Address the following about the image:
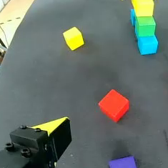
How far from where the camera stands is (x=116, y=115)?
7.65 inches

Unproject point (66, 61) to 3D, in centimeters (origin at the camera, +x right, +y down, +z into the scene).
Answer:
(-3.5, -4.4, 30.0)

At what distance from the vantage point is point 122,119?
0.710 ft

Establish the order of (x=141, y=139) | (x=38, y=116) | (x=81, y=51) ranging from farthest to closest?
(x=81, y=51)
(x=38, y=116)
(x=141, y=139)

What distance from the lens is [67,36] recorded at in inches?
11.56

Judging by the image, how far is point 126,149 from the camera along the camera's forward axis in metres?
0.193

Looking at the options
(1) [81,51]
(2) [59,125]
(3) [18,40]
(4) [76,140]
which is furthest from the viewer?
(3) [18,40]

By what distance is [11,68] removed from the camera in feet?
1.085

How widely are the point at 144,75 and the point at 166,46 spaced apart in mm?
88

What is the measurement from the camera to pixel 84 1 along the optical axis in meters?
0.414

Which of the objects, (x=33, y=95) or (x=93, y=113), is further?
(x=33, y=95)

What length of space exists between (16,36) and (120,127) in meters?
0.370

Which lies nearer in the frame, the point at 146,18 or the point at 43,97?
the point at 146,18

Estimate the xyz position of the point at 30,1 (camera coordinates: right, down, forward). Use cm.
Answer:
(-105.2, -136.3, 228.4)

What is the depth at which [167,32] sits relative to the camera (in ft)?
0.921

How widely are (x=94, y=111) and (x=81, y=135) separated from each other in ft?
0.140

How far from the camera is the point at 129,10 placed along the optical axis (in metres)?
0.348

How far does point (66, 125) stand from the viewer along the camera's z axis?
11.7cm

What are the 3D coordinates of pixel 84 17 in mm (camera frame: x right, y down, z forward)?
(-7, -170, 367)

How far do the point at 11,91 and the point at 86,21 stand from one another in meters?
0.243

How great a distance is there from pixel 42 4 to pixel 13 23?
191.5 cm

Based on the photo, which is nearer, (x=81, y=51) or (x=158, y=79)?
(x=158, y=79)

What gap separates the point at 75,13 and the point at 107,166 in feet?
1.202
